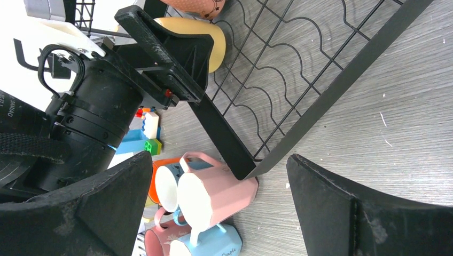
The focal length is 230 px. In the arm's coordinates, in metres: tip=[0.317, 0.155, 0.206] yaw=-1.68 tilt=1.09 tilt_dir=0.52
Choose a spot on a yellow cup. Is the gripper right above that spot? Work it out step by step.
Yellow cup: at (183, 26)
Where the gripper would land: (340, 137)
Gap right in the image ≈ -0.184 m
Gap up in the image ≈ 0.155 m
Image right, in the arm's axes = (cos(yaw), sin(yaw)) = (cos(-1.68), sin(-1.68)) = (-0.109, -0.994)
Image up, in the arm's axes = (-sin(yaw), cos(yaw)) = (0.994, -0.109)
Move = gap right × image right + gap up × image up = -0.184 × (-0.109, -0.994) + 0.155 × (0.994, -0.109) = (0.174, 0.166) m
New position = tip + move = (0.317, 0.155) + (0.174, 0.166) = (0.491, 0.321) m
Length of the move = √(0.174² + 0.166²) = 0.240 m
Lined up (within 0.02 m)? 0.240 ≥ 0.02, so no
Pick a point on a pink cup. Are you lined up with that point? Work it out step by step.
Pink cup: at (214, 196)
Where the gripper would land: (340, 137)
Gap right in the image ≈ -0.118 m
Gap up in the image ≈ -0.080 m
Image right, in the arm's axes = (cos(yaw), sin(yaw)) = (cos(-1.68), sin(-1.68)) = (-0.109, -0.994)
Image up, in the arm's axes = (-sin(yaw), cos(yaw)) = (0.994, -0.109)
Move = gap right × image right + gap up × image up = -0.118 × (-0.109, -0.994) + (-0.080) × (0.994, -0.109) = (-0.067, 0.126) m
New position = tip + move = (0.317, 0.155) + (-0.067, 0.126) = (0.250, 0.281) m
Length of the move = √((-0.067)² + 0.126²) = 0.143 m
Lined up (within 0.02 m)? 0.143 ≥ 0.02, so no
